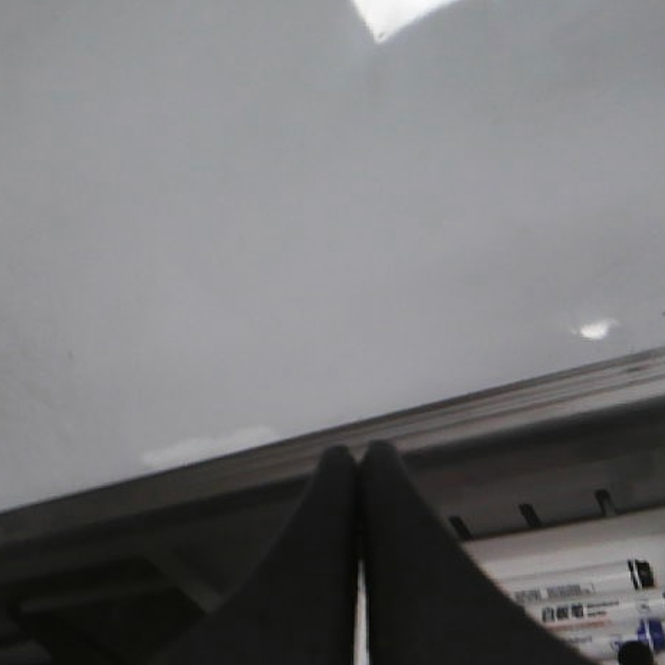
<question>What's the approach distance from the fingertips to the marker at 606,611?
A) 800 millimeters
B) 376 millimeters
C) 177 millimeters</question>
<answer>C</answer>
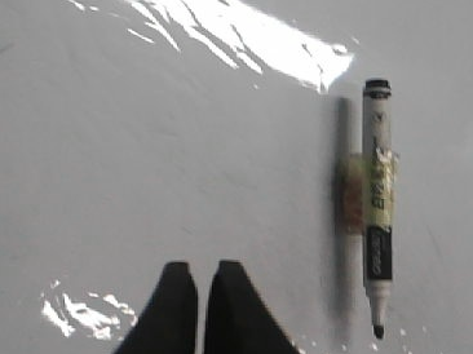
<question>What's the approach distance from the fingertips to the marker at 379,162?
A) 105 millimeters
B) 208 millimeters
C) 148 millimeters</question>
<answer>B</answer>
